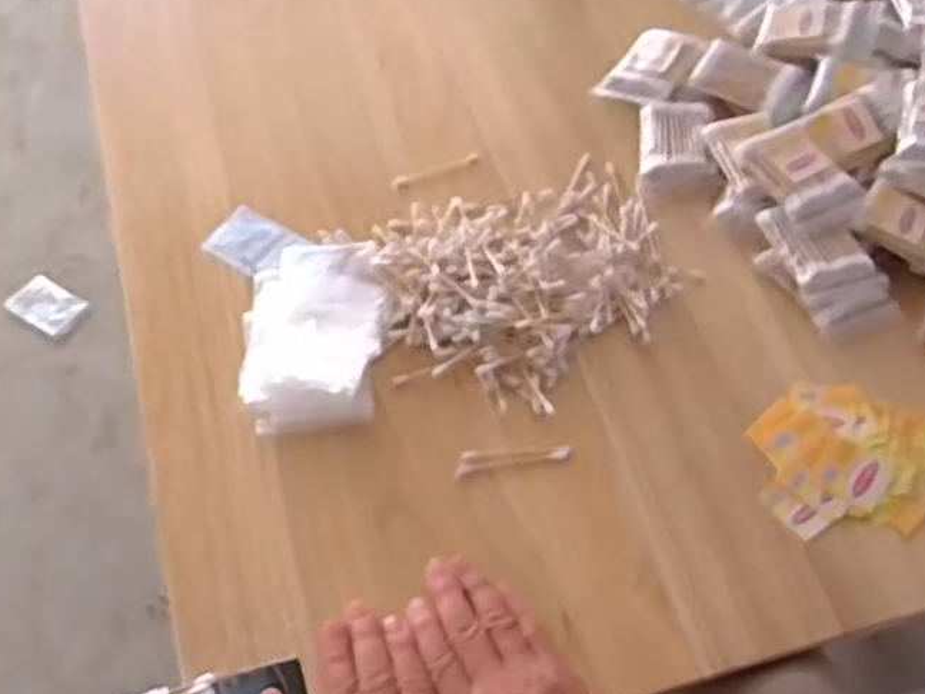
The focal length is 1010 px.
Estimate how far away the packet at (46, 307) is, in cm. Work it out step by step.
Edge pixels: (17, 290), (76, 327)
Actual size ≈ 9.3 cm
Apparent size = √((76 − 17)² + (327 − 290)²) = 70 px
Distance = focal length × actual size / apparent size = 1010 × 9.3 / 70 = 134.2 cm
